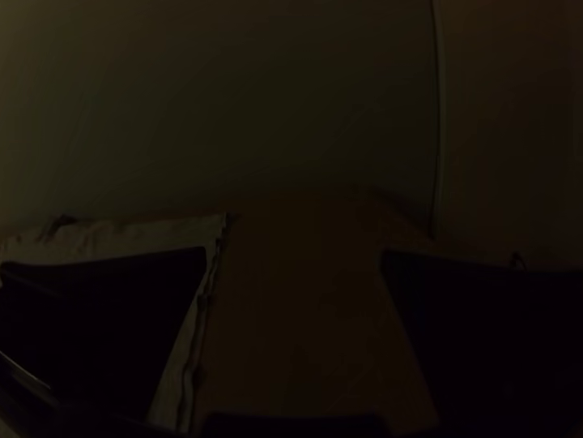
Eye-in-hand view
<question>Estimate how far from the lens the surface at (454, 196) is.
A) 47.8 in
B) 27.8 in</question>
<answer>B)</answer>
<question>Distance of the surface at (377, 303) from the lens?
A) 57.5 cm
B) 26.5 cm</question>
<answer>B)</answer>
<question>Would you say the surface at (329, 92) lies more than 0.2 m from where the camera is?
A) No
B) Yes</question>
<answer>B)</answer>
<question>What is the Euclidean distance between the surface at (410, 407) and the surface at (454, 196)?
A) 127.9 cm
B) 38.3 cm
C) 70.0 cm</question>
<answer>C)</answer>
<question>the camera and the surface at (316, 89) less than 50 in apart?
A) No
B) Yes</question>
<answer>B)</answer>
